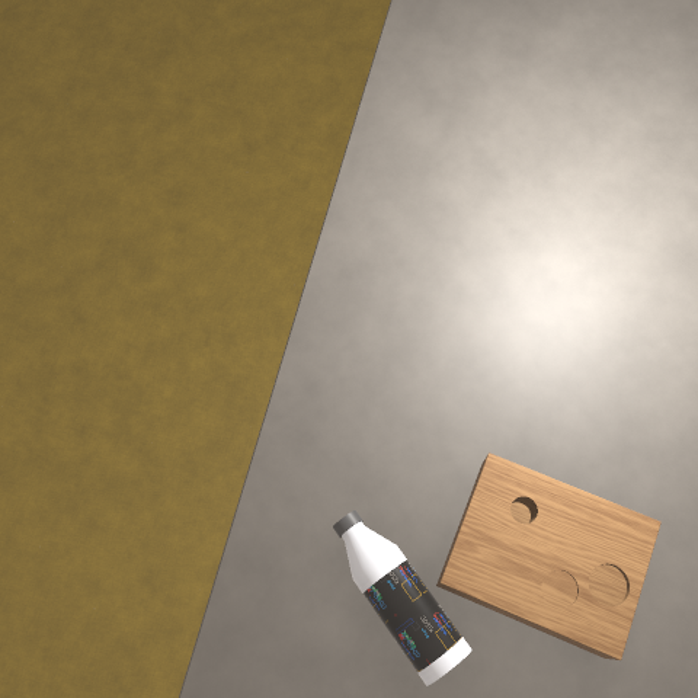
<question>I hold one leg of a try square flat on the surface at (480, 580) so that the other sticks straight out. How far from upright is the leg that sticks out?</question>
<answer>0°</answer>
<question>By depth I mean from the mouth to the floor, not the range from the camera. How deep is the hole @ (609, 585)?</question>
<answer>0.010 m</answer>
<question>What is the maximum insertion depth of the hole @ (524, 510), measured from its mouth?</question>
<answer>0.040 m</answer>
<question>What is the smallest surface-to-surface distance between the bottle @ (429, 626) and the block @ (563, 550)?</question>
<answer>0.011 m</answer>
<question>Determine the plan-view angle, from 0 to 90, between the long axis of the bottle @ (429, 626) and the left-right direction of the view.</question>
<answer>55°</answer>
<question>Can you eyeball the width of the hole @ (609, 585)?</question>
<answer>0.040 m</answer>
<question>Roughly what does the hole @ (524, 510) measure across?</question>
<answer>0.028 m</answer>
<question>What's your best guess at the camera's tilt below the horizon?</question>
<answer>70°</answer>
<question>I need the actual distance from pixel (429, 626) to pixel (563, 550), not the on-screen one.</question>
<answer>0.152 m</answer>
